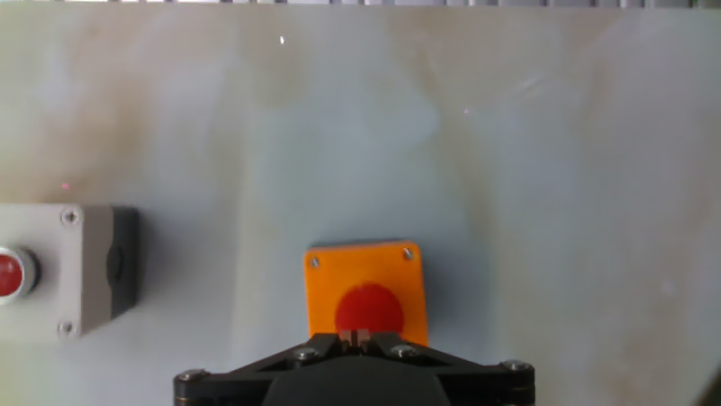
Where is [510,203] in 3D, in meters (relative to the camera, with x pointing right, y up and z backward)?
(0.110, -0.004, -0.382)

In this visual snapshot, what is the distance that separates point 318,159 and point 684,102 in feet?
0.936

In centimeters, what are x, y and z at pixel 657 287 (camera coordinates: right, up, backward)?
(22.3, -6.7, -38.9)

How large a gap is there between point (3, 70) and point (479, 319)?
0.385 metres

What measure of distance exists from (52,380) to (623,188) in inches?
17.18

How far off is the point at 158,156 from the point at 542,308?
0.303 metres

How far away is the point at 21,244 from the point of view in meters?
0.278

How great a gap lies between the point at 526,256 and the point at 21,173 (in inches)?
14.48

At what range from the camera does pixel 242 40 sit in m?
0.372

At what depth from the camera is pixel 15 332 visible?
0.275 m

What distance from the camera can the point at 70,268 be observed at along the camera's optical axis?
0.917 ft

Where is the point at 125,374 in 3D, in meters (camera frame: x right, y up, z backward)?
(-0.167, -0.124, -0.358)

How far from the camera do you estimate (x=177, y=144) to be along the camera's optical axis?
36.7cm

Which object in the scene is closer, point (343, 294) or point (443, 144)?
point (343, 294)

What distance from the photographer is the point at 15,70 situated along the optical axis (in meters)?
0.361

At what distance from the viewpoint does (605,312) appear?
38.5 centimetres

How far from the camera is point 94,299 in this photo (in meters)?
0.294

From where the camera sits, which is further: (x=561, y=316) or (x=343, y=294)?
(x=561, y=316)

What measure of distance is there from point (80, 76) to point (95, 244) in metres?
0.140

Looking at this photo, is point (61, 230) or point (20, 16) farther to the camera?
point (20, 16)

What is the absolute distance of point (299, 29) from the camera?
37.5 centimetres
